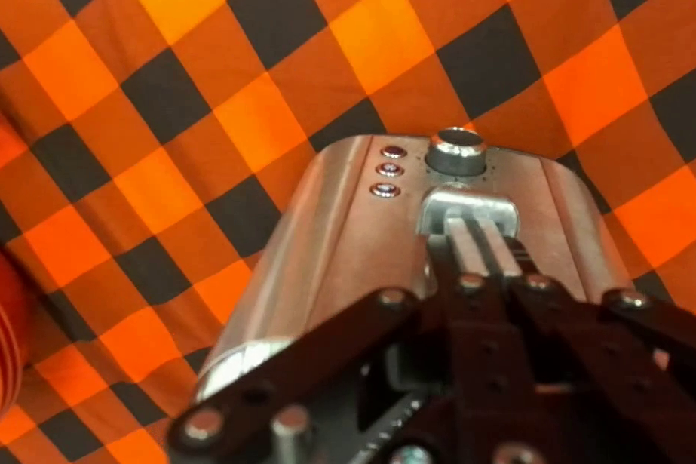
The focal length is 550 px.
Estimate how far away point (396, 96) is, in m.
0.282
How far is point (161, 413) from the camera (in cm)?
39.2
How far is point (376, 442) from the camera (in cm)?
11.4
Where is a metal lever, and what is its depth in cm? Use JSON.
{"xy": [468, 202], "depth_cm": 17.6}
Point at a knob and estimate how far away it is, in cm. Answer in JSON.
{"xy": [456, 152], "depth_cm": 21.8}
